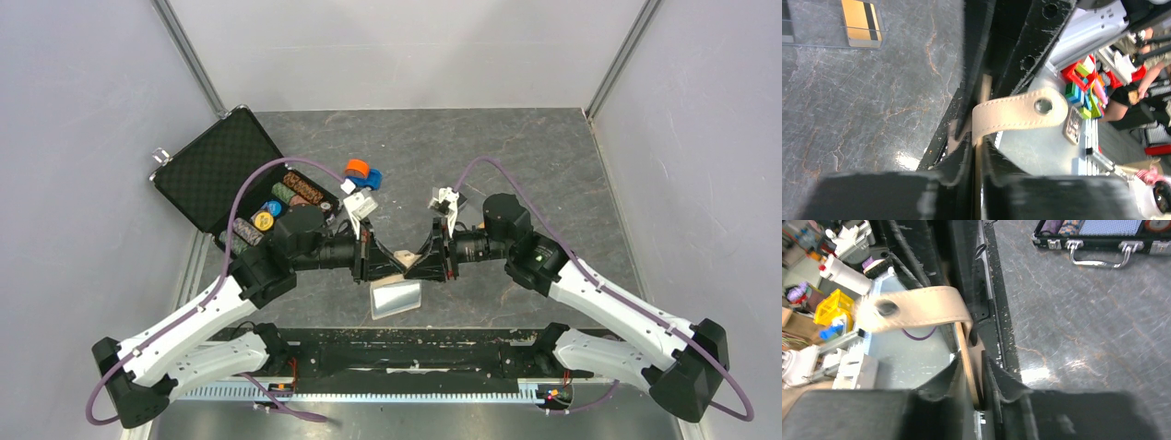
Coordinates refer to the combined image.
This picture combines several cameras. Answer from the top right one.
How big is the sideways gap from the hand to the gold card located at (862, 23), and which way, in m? 0.220 m to the left
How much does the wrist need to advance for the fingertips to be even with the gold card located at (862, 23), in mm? Approx. 289 mm
